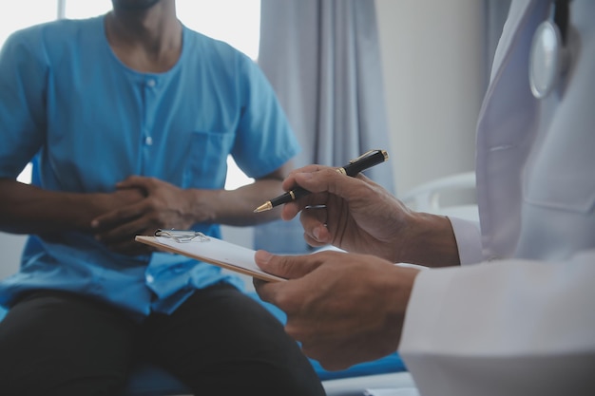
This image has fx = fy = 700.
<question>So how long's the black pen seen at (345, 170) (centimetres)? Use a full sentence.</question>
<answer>The span of the black pen seen at (345, 170) along its longest direction is 13.8 cm.</answer>
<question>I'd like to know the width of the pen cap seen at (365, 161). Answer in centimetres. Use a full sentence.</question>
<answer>In reality, the pen cap seen at (365, 161) is 1.3 cm wide.</answer>
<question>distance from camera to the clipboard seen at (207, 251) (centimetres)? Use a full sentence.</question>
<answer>Seen from the camera, the clipboard seen at (207, 251) lies at a depth of 54.7 cm.</answer>
